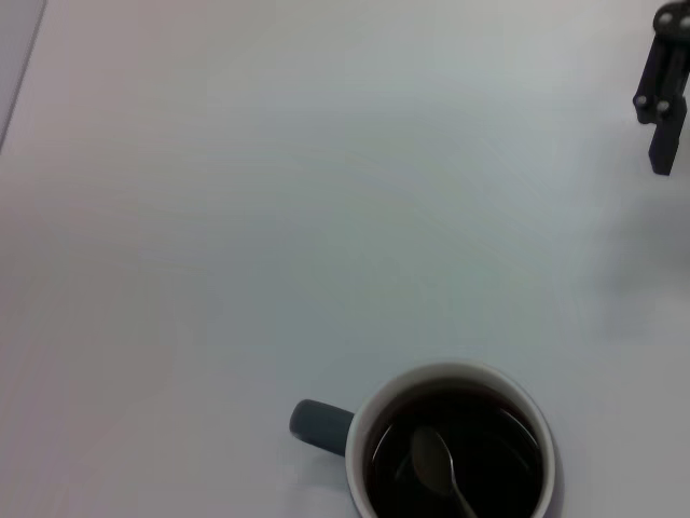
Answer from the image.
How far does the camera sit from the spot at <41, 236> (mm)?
~469 mm
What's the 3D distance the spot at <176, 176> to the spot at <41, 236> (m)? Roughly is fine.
~0.10 m
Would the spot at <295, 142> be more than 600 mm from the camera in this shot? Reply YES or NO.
NO
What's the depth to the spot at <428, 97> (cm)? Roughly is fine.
~45 cm
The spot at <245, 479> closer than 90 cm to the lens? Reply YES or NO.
YES
